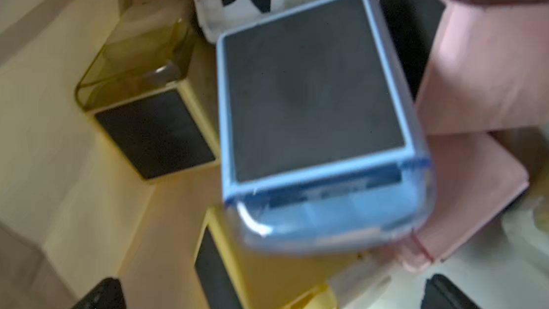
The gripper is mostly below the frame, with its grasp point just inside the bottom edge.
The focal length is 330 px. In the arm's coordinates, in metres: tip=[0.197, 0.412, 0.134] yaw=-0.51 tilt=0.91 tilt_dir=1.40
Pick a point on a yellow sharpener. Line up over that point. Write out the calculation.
Yellow sharpener: at (147, 94)
Spot straight below the gripper: (320, 283)
Gap right in the picture ≈ -0.056 m
Gap up in the picture ≈ 0.066 m
Picture right, in the arm's axes = (cos(yaw), sin(yaw)) = (cos(-0.51), sin(-0.51)) = (0.873, -0.488)
Picture up, in the arm's axes = (-sin(yaw), cos(yaw)) = (0.488, 0.873)
Move = gap right × picture right + gap up × picture up = -0.056 × (0.873, -0.488) + 0.066 × (0.488, 0.873) = (-0.017, 0.085) m
Target = tip + move = (0.197, 0.412) + (-0.017, 0.085) = (0.180, 0.497) m
Distance to move = √((-0.017)² + 0.085²) = 0.087 m
Lined up before moving (within 0.02 m)? 0.087 ≥ 0.02, so no
